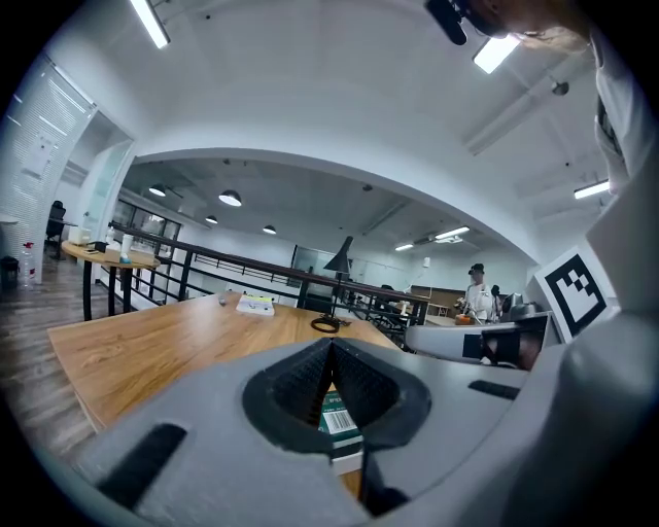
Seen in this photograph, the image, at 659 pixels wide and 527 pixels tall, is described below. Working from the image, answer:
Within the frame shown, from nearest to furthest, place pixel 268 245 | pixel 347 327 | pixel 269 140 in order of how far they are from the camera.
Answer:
pixel 347 327 < pixel 269 140 < pixel 268 245

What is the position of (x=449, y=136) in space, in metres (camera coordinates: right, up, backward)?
(1.802, 1.900, -1.608)

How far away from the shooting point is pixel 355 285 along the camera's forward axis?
4.778ft

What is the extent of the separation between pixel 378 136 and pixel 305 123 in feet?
2.88

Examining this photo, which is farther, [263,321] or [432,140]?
[432,140]

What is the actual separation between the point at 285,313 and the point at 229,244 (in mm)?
7366

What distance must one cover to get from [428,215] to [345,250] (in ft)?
15.39

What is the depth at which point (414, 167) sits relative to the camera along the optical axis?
5.050 ft

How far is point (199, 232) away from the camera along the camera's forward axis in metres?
6.22

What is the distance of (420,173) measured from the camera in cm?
153.9

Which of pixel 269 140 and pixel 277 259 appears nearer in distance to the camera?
pixel 269 140

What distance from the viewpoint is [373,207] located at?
15.621 ft

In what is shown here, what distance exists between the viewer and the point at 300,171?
3.68 meters

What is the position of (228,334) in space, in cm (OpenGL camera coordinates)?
(-34.0, -24.2, -43.9)

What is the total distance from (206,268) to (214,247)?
1.10m

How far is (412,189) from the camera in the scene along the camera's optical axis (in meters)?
1.51

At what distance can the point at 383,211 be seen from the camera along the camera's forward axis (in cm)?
485.2

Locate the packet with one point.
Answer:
(337, 420)
